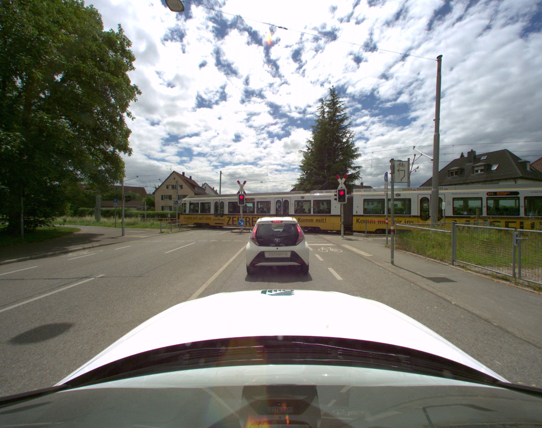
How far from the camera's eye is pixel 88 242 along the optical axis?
11.1m

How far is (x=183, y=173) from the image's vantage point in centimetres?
5923

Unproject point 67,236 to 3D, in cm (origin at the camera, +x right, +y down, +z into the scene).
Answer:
(-1375, 154, 1342)

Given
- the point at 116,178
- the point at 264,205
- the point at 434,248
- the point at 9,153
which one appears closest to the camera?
the point at 434,248

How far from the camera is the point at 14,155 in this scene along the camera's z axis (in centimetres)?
771

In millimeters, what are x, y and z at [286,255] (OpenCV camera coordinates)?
(297, 1079, 5249)

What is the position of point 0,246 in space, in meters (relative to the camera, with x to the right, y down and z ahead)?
(-12.48, 1.53, 9.24)

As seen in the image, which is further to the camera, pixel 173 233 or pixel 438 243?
pixel 173 233

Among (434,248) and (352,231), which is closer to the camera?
(434,248)

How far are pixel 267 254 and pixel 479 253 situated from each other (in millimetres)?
6743

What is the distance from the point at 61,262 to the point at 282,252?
7.61 m

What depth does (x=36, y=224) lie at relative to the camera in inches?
493

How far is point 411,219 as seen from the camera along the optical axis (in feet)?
47.8

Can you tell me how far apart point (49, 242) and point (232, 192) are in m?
11.1

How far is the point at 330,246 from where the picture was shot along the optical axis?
9673mm

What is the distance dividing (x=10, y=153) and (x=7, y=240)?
245 inches

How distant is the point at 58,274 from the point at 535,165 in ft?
197

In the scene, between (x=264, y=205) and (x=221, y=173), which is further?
(x=221, y=173)

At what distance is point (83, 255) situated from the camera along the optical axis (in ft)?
26.8

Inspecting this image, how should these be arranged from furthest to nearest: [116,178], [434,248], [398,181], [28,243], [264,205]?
[264,205] → [116,178] → [28,243] → [434,248] → [398,181]

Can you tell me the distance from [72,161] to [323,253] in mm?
13302

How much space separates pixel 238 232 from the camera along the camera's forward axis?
16.8 meters

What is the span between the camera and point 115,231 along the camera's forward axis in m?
17.8
